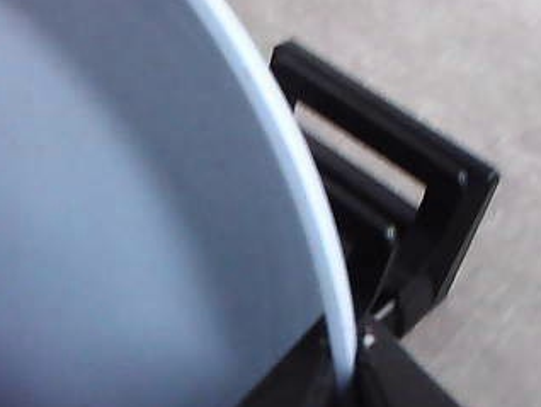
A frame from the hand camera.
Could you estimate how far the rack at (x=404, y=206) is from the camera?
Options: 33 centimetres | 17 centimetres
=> 33 centimetres
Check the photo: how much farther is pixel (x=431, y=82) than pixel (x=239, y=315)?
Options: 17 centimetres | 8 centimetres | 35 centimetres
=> 35 centimetres
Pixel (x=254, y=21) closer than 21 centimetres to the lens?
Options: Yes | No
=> No
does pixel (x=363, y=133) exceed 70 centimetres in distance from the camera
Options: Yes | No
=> No
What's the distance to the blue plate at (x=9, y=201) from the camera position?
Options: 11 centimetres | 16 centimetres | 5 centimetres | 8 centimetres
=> 16 centimetres
